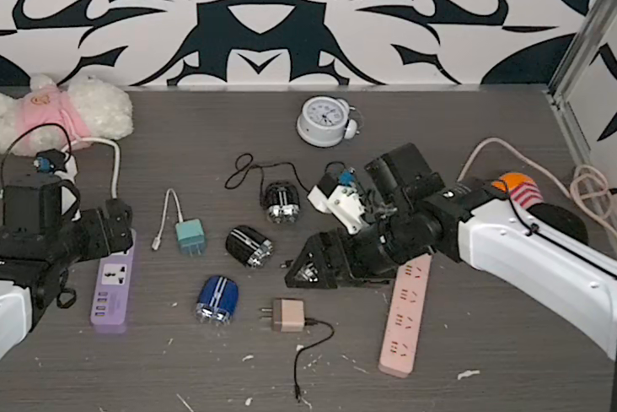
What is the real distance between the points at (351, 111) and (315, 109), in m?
0.07
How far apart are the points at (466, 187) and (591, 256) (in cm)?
14.2
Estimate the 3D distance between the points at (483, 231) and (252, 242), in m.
0.43
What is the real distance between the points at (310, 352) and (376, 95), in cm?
55.3
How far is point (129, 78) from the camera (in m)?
1.26
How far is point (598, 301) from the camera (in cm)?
49.7
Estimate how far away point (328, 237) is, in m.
0.76
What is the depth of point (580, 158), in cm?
118.5
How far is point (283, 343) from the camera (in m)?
0.91
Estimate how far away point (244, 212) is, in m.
1.05
